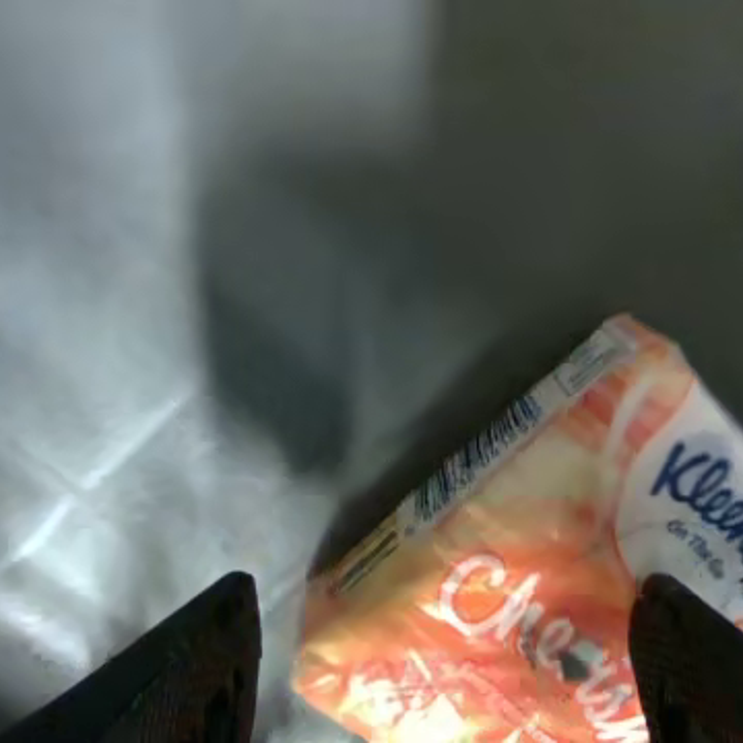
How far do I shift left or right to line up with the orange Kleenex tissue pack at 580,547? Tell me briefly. About 2.1 centimetres right, I think.
